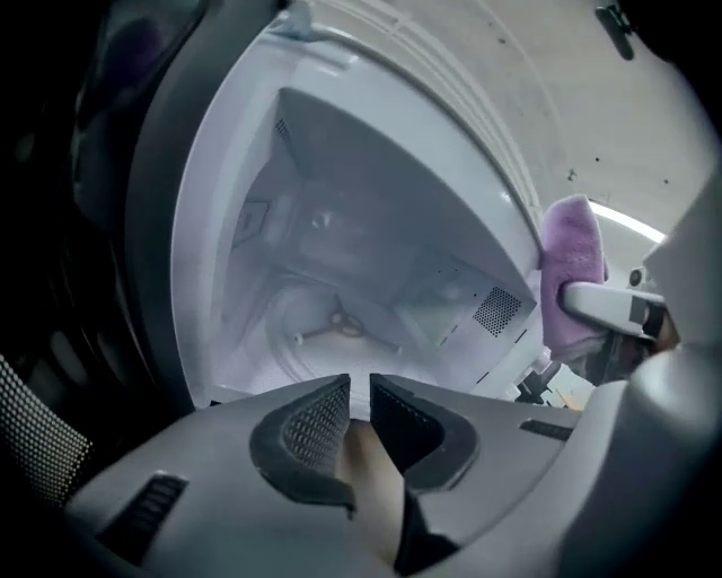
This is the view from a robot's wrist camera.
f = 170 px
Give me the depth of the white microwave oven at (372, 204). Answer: By my estimate, the white microwave oven at (372, 204) is 28.3 cm from the camera.
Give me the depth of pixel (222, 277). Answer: By my estimate, pixel (222, 277) is 7.4 cm from the camera.
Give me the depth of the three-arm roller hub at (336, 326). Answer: By my estimate, the three-arm roller hub at (336, 326) is 24.6 cm from the camera.
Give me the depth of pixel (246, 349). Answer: By my estimate, pixel (246, 349) is 14.0 cm from the camera.
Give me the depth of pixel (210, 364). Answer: By my estimate, pixel (210, 364) is 8.3 cm from the camera.
